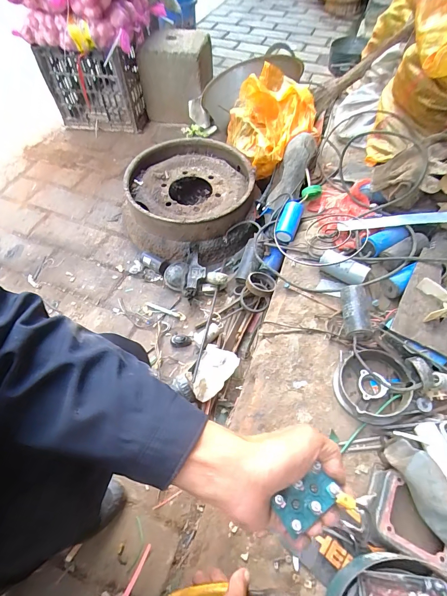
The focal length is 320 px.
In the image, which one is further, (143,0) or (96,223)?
(143,0)

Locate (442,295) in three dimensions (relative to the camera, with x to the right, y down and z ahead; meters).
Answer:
(0.412, -0.005, 0.600)

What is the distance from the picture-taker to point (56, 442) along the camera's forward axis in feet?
0.880

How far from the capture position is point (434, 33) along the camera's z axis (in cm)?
62.1

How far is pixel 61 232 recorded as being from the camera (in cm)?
112.9

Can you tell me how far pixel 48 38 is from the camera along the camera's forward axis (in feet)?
4.216

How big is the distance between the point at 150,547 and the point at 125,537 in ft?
0.177

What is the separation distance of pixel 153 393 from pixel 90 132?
1589mm

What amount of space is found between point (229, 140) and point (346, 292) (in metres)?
0.769

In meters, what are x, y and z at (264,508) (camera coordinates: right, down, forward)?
(0.034, 0.175, 0.265)

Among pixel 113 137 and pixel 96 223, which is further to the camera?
pixel 113 137

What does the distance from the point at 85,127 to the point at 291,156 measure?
1117 millimetres

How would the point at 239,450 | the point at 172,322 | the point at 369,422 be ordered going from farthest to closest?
the point at 172,322
the point at 369,422
the point at 239,450

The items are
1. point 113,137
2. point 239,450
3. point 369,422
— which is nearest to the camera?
point 239,450

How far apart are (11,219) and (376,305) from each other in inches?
51.88

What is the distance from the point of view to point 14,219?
1.232 m

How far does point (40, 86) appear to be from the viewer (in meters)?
1.446

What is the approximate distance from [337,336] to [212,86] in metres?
1.050

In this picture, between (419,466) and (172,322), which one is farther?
(172,322)

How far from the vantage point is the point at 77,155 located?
1443 mm

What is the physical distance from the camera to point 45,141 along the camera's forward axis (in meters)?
1.527

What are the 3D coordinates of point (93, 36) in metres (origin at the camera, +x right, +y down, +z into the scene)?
(-0.507, -1.017, 1.243)

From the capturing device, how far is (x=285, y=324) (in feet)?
2.277
